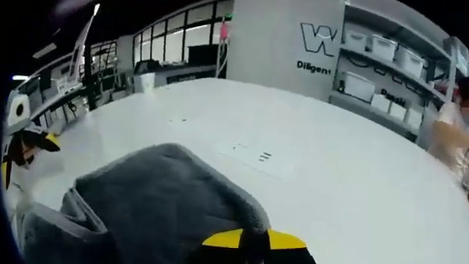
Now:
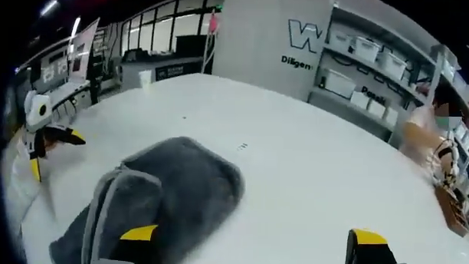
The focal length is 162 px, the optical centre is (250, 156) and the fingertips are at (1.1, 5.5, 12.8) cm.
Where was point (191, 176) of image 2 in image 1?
[175, 206]
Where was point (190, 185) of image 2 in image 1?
[170, 221]
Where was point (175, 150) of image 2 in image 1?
[155, 164]
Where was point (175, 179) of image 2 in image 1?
[147, 210]
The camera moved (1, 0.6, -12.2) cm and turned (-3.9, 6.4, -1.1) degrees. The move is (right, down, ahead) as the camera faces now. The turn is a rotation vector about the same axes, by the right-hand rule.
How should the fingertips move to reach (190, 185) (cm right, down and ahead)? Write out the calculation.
Same point in image 1: (170, 221)
Lens distortion: too large to triangulate
Depth ≈ 22.1 cm
Right of the camera ≈ -8.6 cm
Down from the camera ≈ 4.2 cm
From the fingertips = (right, down, depth) − fingertips = (-8.6, 4.2, 22.1) − (1.1, 5.5, 12.8) = (-9.7, -1.3, 9.3) cm
Between the fingers? no
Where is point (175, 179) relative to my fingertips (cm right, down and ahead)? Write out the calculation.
Same point in image 1: (147, 210)
Lens distortion: too large to triangulate
Depth ≈ 22.0 cm
Right of the camera ≈ -11.1 cm
Down from the camera ≈ 3.4 cm
From the fingertips = (right, down, depth) − fingertips = (-11.1, 3.4, 22.0) − (1.1, 5.5, 12.8) = (-12.2, -2.1, 9.2) cm
Between the fingers? no
